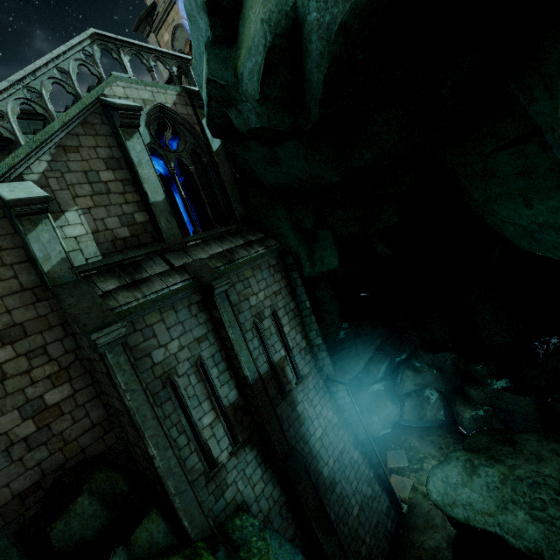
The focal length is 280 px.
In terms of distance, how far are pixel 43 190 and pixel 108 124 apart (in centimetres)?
287

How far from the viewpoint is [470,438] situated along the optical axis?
10242 mm

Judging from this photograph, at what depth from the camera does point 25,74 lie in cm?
690

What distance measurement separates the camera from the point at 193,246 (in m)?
9.21

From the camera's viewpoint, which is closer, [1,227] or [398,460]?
[1,227]

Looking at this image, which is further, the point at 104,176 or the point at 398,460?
the point at 398,460

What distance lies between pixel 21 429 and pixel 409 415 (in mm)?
18835

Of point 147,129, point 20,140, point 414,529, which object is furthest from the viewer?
point 414,529

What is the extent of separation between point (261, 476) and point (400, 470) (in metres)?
10.5

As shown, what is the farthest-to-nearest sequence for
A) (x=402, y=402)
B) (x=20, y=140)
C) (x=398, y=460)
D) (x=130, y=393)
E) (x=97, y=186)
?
1. (x=402, y=402)
2. (x=398, y=460)
3. (x=97, y=186)
4. (x=20, y=140)
5. (x=130, y=393)

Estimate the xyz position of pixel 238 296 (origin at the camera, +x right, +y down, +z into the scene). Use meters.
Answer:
(-1.42, 0.55, 9.57)

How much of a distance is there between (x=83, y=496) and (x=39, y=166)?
764cm

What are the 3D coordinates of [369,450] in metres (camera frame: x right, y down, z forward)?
(4.08, 7.74, 12.73)

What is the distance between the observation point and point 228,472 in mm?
8242

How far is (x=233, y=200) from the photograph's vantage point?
1091cm

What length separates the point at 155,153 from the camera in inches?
473

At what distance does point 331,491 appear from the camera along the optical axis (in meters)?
10.8

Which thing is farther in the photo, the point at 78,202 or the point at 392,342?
the point at 392,342

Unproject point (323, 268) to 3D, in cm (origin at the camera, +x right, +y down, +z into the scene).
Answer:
(177, -48, 1143)

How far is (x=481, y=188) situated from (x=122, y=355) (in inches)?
399

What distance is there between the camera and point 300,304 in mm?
11664

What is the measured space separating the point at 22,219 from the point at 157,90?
20.4ft

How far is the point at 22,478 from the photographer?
232 inches
